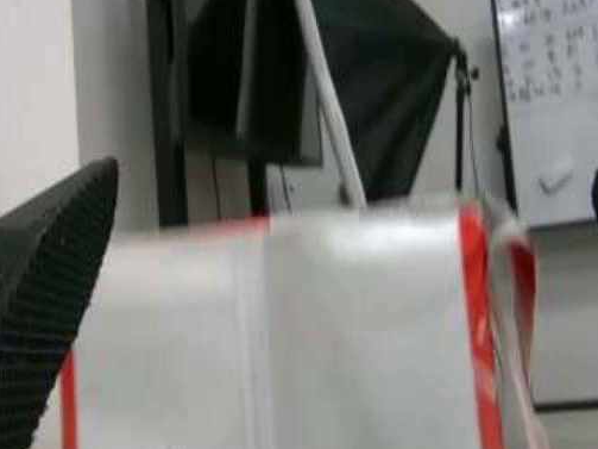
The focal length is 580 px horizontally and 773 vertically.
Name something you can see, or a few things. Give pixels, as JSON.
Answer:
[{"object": "bag", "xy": [326, 376]}]

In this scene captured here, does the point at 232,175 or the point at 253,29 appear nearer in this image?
the point at 253,29

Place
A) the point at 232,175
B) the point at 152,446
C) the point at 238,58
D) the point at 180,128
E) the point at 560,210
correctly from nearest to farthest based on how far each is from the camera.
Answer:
1. the point at 152,446
2. the point at 180,128
3. the point at 238,58
4. the point at 232,175
5. the point at 560,210

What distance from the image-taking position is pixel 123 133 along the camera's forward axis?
3.365ft

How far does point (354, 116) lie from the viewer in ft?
4.306

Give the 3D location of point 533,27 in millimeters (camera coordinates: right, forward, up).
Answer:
(978, 2347, 613)

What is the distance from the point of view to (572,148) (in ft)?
7.631

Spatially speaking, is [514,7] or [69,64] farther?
[514,7]

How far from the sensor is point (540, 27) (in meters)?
2.339

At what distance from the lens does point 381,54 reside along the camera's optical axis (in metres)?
1.345

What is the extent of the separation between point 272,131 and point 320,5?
0.284 metres

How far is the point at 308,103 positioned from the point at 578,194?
1405 mm

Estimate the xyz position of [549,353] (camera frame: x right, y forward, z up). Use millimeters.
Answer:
(1165, 2712, -442)

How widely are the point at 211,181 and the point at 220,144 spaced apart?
1.581 feet

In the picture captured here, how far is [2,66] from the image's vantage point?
94.3 centimetres

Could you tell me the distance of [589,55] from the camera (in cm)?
229.4

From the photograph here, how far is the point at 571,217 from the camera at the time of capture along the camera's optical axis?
2.337m
